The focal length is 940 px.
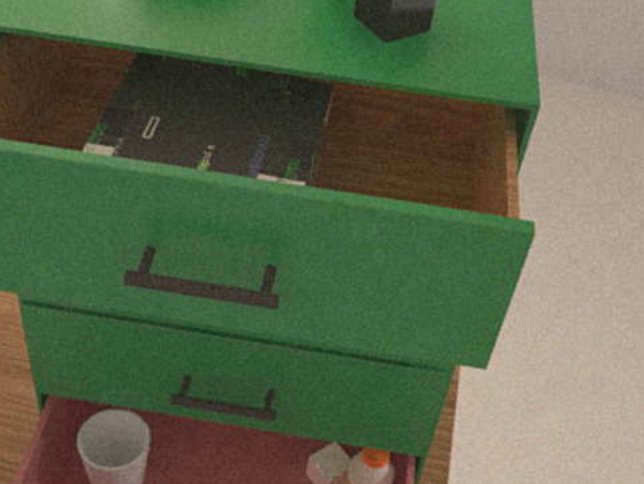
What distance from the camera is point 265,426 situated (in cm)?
100.2

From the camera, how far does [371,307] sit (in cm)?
67.5

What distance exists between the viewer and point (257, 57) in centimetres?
70.9

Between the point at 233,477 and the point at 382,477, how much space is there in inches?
7.88

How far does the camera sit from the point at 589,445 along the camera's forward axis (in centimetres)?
229.3

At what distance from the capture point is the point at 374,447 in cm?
100.2

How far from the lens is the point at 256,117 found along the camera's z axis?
78.7 centimetres

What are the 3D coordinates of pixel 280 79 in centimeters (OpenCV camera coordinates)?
(-3.7, -14.4, 83.0)

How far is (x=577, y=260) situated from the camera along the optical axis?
2.762 m

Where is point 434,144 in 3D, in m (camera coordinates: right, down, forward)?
(0.107, -0.093, 0.897)

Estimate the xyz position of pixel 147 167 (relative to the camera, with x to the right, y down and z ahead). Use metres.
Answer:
(-0.116, -0.049, 0.616)

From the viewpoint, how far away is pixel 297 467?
1.152 meters

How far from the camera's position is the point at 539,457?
225.2cm
